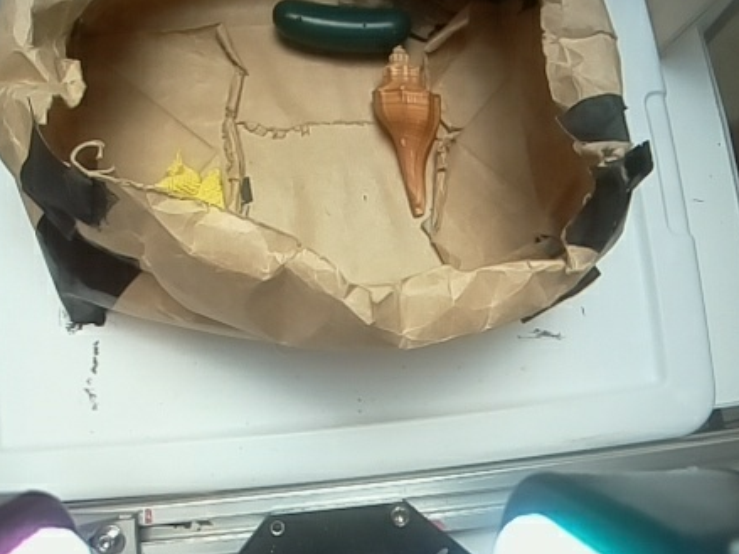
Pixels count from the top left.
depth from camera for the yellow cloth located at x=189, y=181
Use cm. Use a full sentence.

In this image, the depth of the yellow cloth located at x=189, y=181 is roughly 28.6 cm.

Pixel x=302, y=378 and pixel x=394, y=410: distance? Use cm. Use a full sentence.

The distance separating pixel x=302, y=378 and pixel x=394, y=410 is roughly 5.0 cm.

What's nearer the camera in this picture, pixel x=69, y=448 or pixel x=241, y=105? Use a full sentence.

Pixel x=69, y=448 and pixel x=241, y=105 differ in depth, and the closer of them is pixel x=69, y=448.

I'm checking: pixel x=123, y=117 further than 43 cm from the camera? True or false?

False

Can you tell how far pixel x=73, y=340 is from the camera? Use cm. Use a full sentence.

Pixel x=73, y=340 is at a depth of 26.6 cm.

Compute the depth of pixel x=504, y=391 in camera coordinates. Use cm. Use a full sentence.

Along the camera's viewing axis, pixel x=504, y=391 is 29.6 cm out.

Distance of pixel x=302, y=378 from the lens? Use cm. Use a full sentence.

Pixel x=302, y=378 has a depth from the camera of 28.1 cm.

